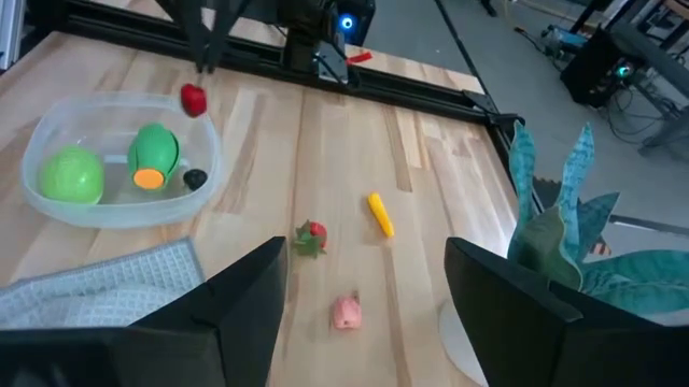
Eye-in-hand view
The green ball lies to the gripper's left.
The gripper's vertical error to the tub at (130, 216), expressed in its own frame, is 7.1 cm down.
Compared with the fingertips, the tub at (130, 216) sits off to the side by 19.6 cm left.
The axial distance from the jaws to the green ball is 19.7 cm.
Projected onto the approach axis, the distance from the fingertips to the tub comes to 18.2 cm.
